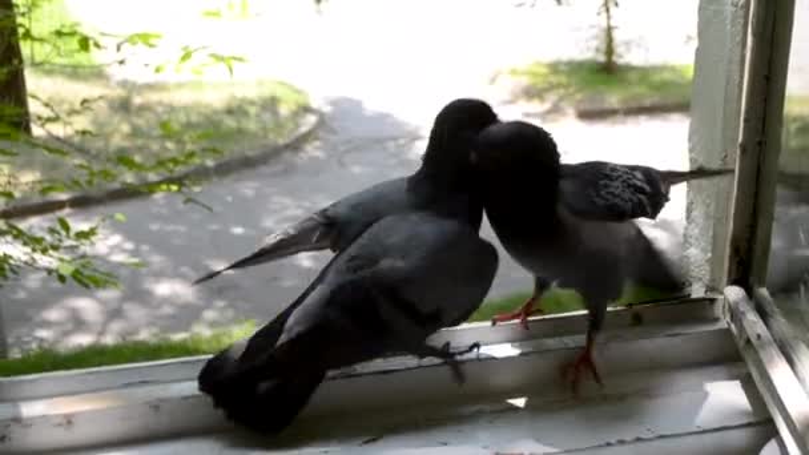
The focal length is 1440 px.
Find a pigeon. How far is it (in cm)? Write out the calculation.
Location: (390, 192)
Edges: (193, 282), (496, 120)
Size in pixels = sqrt((496 - 193)^2 + (282 - 120)^2) = 344 px
True size: about 27.0 cm
Depth = focal length * true size / size in pixels = 1440 * 27.0 / 344 = 113.0 cm
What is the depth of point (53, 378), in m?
1.117
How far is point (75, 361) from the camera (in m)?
1.156
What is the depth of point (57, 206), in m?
1.160
